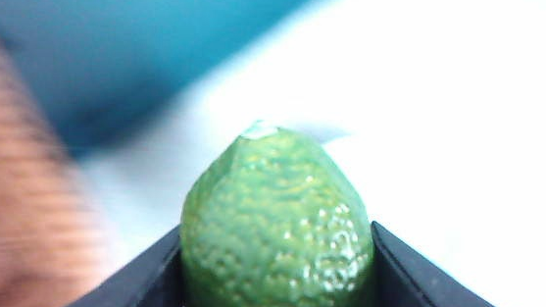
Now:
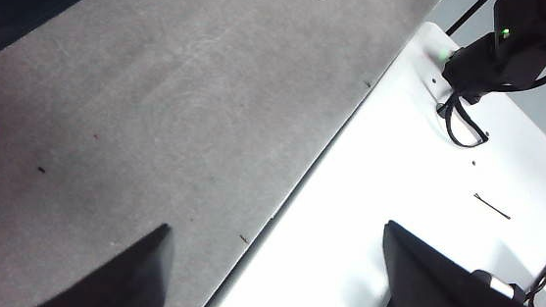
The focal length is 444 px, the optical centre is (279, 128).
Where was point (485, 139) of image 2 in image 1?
out of view
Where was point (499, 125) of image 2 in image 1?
out of view
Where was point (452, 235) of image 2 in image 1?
out of view
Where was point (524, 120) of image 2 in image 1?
out of view
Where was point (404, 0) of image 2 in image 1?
out of view
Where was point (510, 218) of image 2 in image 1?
out of view
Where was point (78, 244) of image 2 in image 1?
out of view
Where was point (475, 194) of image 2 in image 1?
out of view
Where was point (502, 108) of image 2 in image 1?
out of view
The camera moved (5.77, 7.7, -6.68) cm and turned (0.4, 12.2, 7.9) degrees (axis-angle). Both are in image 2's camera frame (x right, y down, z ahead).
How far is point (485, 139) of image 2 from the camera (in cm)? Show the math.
In image 1: out of view, so can't triangulate
Depth ≈ 52.3 cm
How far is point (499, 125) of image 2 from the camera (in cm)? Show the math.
In image 1: out of view, so can't triangulate
Depth ≈ 55.1 cm
